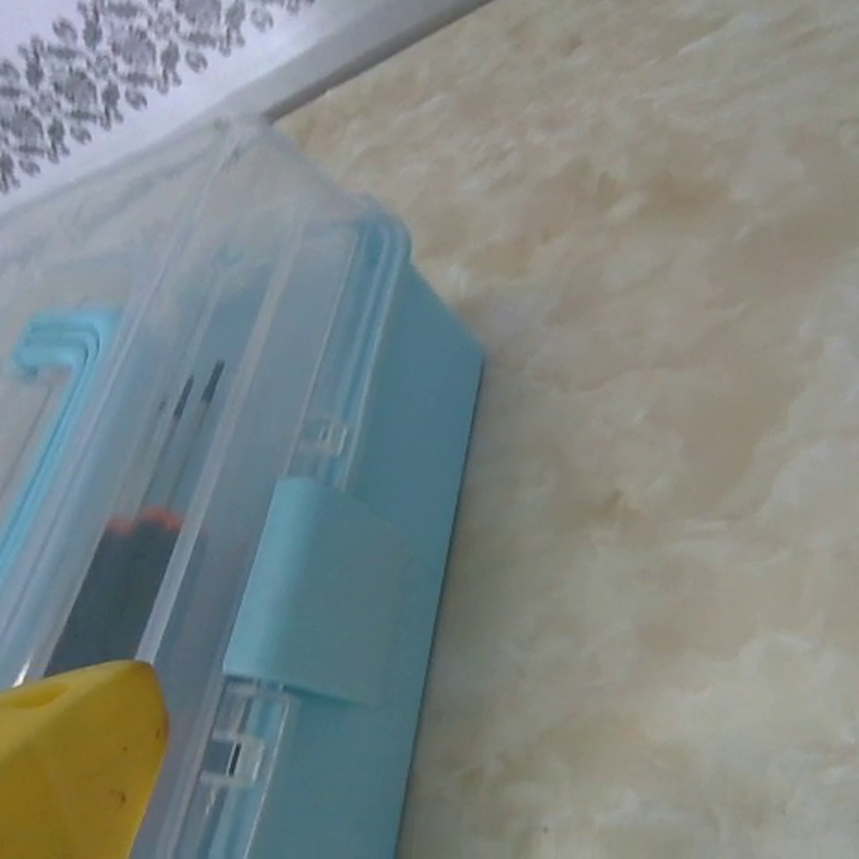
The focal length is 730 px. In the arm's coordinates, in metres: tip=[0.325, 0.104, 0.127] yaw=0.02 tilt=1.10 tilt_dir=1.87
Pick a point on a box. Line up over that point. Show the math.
Box: at (203, 528)
Where the gripper would land: (740, 791)
Offset right in the image ≈ -0.091 m
Offset up in the image ≈ 0.051 m
Image right, in the arm's axes = (cos(yaw), sin(yaw)) = (cos(0.02), sin(0.02)) = (1.000, 0.020)
Image up, in the arm's axes = (-sin(yaw), cos(yaw)) = (-0.020, 1.000)
Move = offset right × image right + offset up × image up = -0.091 × (1.000, 0.020) + 0.051 × (-0.020, 1.000) = (-0.092, 0.049) m
Goal = tip + move = (0.325, 0.104) + (-0.092, 0.049) = (0.233, 0.153) m
Length of the move = √((-0.092)² + 0.049²) = 0.104 m
Lined up before moving (within 0.02 m)? 0.104 ≥ 0.02, so no
